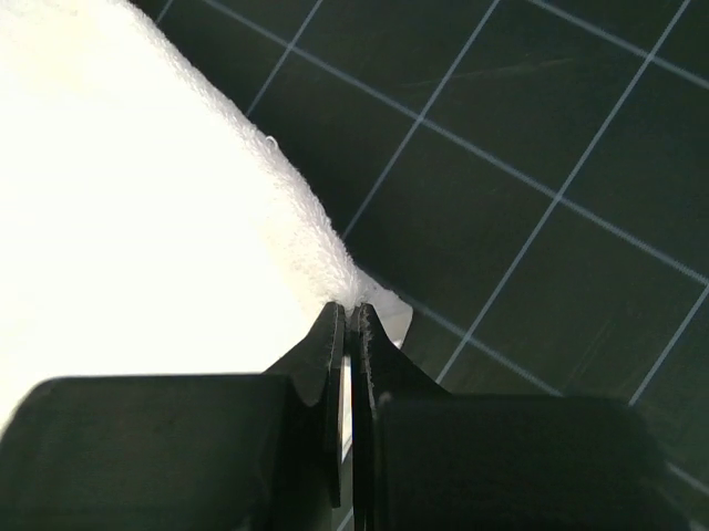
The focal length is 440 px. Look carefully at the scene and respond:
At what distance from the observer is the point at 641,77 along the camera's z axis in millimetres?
276

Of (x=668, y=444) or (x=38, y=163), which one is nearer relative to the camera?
(x=668, y=444)

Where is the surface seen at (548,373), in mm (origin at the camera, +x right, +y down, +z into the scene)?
(122, 68, 272)

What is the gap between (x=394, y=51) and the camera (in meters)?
0.300

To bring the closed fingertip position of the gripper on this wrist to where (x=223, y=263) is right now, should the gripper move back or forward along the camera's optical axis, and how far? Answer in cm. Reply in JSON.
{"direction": "forward", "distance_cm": 10.9}

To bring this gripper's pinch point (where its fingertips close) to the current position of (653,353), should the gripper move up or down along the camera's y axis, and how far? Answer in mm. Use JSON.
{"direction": "down", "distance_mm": 37}

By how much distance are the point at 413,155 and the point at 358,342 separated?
0.212m

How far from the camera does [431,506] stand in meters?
0.029

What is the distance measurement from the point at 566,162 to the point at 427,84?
0.347 feet

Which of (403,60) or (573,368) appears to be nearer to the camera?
(573,368)

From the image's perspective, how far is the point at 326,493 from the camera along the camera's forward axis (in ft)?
0.228

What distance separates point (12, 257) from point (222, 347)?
167mm

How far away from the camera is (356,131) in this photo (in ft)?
0.985

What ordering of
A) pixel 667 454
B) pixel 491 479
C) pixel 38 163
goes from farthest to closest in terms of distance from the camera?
pixel 38 163 → pixel 667 454 → pixel 491 479

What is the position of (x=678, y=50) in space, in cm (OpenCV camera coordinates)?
(20.5, -13.7, 27.4)

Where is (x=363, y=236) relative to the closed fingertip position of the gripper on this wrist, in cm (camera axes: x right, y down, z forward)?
(0.8, -3.8, 14.5)

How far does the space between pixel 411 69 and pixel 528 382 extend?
0.730 ft

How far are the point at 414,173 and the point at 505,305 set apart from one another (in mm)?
106

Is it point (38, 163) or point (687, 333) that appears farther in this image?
point (38, 163)

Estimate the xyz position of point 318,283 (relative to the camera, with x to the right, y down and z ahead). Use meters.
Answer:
(-0.013, 0.006, 0.145)

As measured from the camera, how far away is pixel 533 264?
0.912ft

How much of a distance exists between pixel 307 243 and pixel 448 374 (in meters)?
0.175

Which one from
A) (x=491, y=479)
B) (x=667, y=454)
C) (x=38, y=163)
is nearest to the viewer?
(x=491, y=479)

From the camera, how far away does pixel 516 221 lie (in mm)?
281

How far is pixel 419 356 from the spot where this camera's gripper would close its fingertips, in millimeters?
148

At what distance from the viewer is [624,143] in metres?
0.275

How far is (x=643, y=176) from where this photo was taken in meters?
0.272
